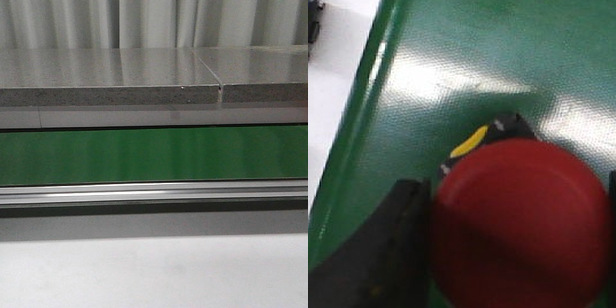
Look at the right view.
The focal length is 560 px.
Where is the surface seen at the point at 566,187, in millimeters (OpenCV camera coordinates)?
(20, 7, 111)

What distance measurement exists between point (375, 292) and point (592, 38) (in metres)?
0.13

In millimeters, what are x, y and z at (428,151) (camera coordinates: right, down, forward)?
(-11, -1, 190)

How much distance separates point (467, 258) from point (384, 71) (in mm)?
95

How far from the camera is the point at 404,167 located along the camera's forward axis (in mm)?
190

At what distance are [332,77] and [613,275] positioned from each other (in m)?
0.19

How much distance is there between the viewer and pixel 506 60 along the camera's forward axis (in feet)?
0.61

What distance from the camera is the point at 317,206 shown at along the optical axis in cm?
19.5

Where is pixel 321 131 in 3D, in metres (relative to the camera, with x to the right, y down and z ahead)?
(-0.063, -0.011, 0.265)

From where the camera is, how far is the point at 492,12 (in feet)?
0.61

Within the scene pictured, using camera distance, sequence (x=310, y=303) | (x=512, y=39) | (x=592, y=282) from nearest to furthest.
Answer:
(x=310, y=303)
(x=592, y=282)
(x=512, y=39)

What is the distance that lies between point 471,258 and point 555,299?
18mm

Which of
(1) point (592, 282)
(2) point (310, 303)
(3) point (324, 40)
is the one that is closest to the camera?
(2) point (310, 303)

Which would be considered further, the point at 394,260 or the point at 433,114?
the point at 433,114

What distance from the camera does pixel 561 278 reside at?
0.362ft

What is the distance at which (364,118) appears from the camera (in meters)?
0.19

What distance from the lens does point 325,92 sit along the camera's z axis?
26.4cm

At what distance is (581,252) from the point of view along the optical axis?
110 mm

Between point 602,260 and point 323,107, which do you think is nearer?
point 602,260

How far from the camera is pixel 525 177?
0.11 metres

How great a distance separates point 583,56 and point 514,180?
86 millimetres

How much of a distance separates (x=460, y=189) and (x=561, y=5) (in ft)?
0.31

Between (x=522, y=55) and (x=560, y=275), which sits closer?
(x=560, y=275)
